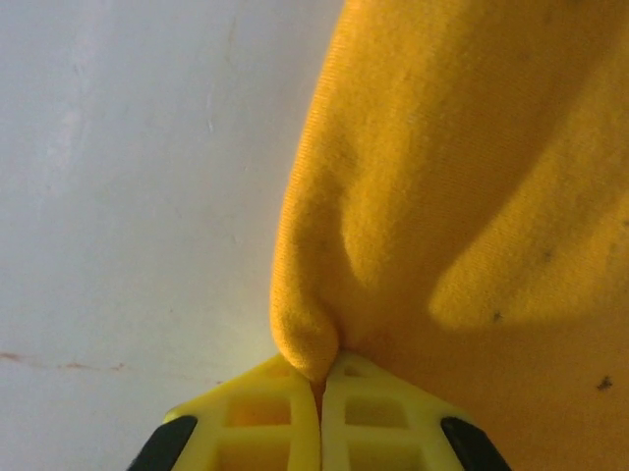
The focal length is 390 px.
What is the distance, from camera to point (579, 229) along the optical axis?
0.08 metres

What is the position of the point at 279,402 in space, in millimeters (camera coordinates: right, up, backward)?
(-6, -30, -70)

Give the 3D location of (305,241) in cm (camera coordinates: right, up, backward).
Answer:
(-0.2, -0.1, -7.8)

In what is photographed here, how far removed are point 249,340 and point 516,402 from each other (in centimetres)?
6.8

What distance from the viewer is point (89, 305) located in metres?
0.09

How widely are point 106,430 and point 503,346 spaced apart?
0.10 metres

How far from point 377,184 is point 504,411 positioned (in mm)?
68

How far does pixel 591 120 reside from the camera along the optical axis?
0.07m

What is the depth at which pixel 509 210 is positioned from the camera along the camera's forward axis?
0.08m

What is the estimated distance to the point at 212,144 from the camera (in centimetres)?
7.8

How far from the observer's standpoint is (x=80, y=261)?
0.08 m

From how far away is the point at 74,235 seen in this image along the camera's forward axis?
0.268ft

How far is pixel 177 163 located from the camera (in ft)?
0.26

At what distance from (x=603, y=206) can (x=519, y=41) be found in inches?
1.48

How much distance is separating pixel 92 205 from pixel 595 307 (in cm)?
11.1

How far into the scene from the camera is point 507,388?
93mm

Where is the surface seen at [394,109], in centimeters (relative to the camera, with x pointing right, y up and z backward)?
(1.5, 2.3, -7.0)

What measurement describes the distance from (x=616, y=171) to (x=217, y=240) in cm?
8.3
